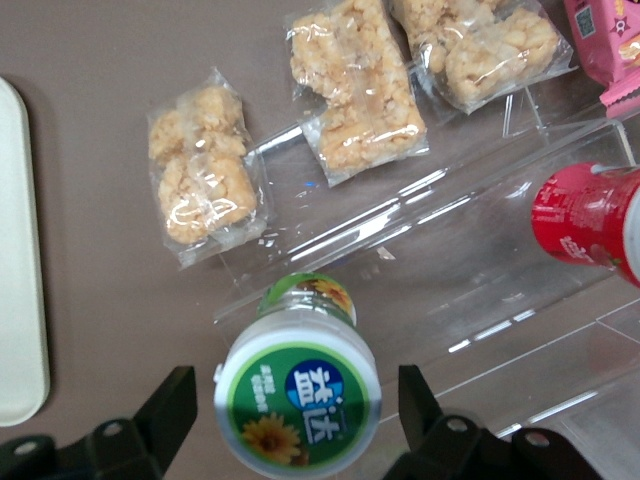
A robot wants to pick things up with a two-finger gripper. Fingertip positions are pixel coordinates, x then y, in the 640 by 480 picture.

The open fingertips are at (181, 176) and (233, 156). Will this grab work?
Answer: No

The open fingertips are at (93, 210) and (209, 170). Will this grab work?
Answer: No

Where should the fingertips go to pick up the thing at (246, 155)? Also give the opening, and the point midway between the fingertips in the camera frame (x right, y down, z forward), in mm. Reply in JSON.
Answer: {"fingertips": [[144, 180], [272, 144]], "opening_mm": 90, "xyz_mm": [-78, -53, 258]}

